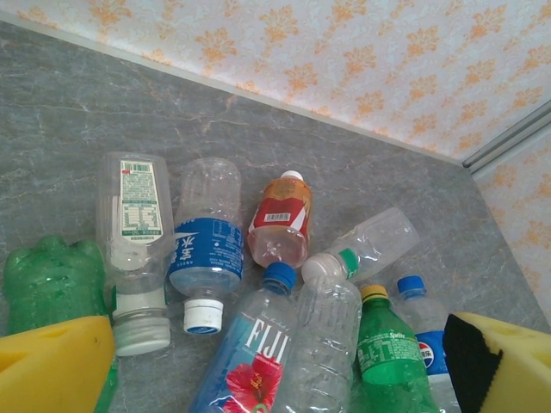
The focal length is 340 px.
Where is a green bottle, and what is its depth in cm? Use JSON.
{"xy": [393, 369], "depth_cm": 31.2}
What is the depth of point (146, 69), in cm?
43.8
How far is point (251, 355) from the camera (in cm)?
25.5
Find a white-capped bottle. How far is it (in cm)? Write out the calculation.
Pixel: (134, 224)
Endpoints: (135, 153), (135, 354)
Apparent size = 354 - 153 = 201 px
Physical size: about 16.2 cm
Distance from the camera = focal length * physical size / apparent size = 340 * 16.2 / 201 = 27.4 cm
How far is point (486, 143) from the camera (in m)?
0.733
